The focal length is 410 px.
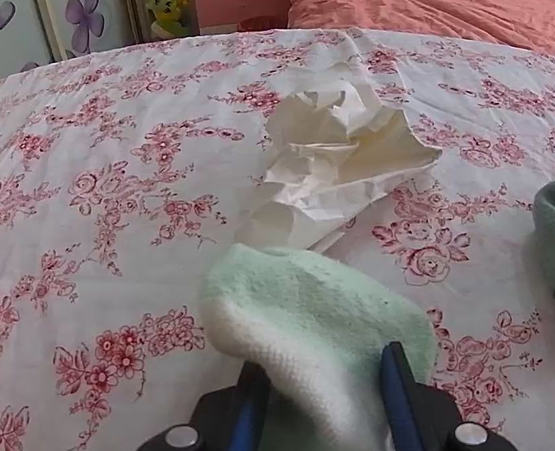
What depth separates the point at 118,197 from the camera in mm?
191

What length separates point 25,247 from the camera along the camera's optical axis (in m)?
0.174

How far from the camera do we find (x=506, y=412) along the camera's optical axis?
0.105m

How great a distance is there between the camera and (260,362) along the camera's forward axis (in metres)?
0.094

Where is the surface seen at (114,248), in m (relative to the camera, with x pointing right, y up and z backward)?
(-0.070, -0.009, -0.167)

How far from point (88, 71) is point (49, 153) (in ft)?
0.420

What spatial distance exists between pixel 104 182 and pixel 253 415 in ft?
0.518

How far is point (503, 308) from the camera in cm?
13.2

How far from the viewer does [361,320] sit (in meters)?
0.109

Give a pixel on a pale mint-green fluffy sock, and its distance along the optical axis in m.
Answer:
[321, 354], 0.099 m

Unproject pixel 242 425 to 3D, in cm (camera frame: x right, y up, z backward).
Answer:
(-0.8, -4.1, -7.7)

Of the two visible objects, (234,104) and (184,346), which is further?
(234,104)

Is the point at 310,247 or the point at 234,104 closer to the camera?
the point at 310,247

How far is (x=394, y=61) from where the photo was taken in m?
0.271

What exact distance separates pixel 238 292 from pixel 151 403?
0.174 feet

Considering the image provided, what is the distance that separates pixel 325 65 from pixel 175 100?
0.103 metres

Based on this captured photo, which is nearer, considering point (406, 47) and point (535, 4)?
point (406, 47)

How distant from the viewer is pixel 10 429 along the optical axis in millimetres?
112
